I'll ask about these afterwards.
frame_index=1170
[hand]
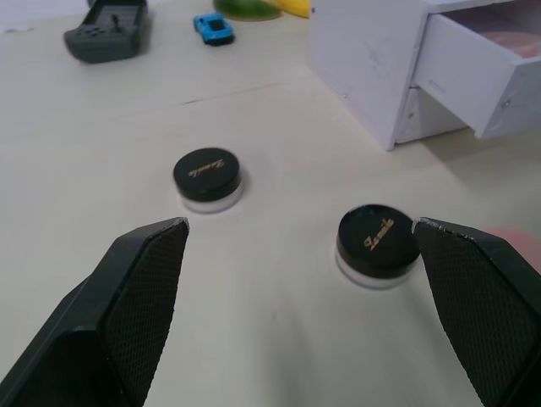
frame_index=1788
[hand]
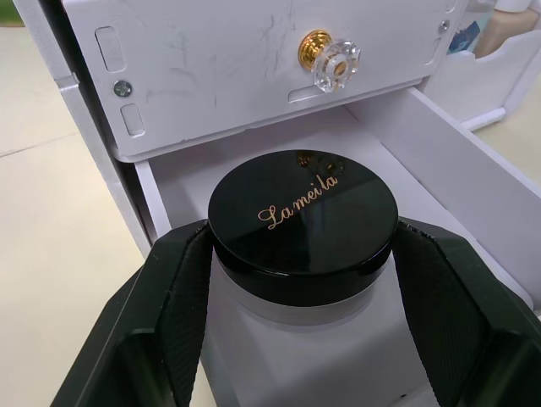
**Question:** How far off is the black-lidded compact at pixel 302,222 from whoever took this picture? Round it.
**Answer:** About 9 cm.

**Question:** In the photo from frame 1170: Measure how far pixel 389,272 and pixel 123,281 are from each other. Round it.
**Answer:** About 17 cm.

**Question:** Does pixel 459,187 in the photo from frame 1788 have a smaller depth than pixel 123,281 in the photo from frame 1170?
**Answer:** No.

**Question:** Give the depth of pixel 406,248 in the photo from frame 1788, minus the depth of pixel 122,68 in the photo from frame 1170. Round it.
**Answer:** -36 cm.

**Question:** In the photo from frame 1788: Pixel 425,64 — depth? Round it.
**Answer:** About 15 cm.

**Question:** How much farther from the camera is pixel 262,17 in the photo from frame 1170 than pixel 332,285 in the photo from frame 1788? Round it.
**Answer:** 47 cm.

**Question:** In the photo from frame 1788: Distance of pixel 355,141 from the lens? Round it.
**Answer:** About 18 cm.

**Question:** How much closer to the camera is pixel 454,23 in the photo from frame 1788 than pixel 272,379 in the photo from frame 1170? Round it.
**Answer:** 3 cm.

